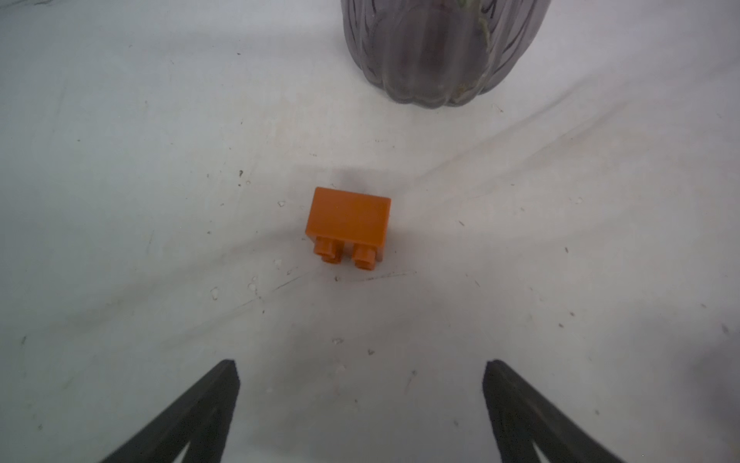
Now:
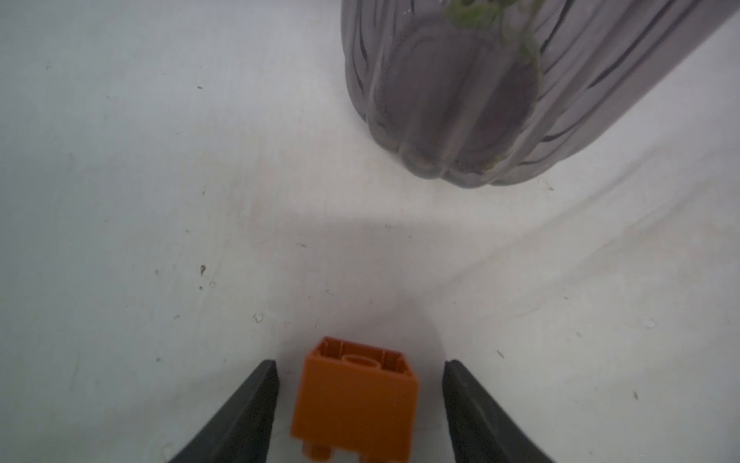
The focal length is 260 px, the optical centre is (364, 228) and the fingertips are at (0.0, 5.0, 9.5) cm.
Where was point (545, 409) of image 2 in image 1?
[495, 260]
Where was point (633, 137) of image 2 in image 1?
[565, 73]
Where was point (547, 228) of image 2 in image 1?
[498, 138]
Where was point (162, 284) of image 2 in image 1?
[211, 183]
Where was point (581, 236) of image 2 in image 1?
[525, 142]
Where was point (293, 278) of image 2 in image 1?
[306, 177]
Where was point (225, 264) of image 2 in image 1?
[257, 169]
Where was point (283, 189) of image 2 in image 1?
[299, 118]
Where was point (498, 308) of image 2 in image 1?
[460, 193]
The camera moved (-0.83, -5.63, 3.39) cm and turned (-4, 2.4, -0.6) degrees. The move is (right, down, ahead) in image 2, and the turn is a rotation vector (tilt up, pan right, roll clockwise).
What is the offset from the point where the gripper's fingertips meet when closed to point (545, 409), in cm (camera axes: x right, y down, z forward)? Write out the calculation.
Same point in image 1: (495, 260)
Lens distortion: small
With the camera's turn undone = (495, 260) rotated by (4, -2.4, 0.6) degrees = (481, 243)
Parallax in y = 243 − 409 = -166 px
Pixels from centre = 243 − 228 = 15 px
Depth = (focal length × move down − pixels from centre × move ahead) ÷ parallax = (260 × (-5.63) − 15 × 3.39) ÷ (-166) = (-1463.8 − 50.85) ÷ (-166) = -1514.65 ÷ (-166) = 9.1 cm
Right of the camera ≈ 6.4 cm
Down from the camera ≈ 6.0 cm
Offset = (right, down, depth) − fingertips = (6.4, 6.0, 9.1) − (0.0, 5.0, 9.5) = (6.4, 1.0, -0.4) cm
Between the fingers? no
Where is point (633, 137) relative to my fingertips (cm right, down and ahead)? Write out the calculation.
Same point in image 1: (565, 73)
Lens distortion: small, but non-square pixels can throw off triangulation
Depth by eye ≈ 11.8 cm
Right of the camera ≈ 12.2 cm
Down from the camera ≈ -3.9 cm
Offset = (right, down, depth) − fingertips = (12.2, -3.9, 11.8) − (0.0, 5.0, 9.5) = (12.2, -8.9, 2.3) cm
Between the fingers? no
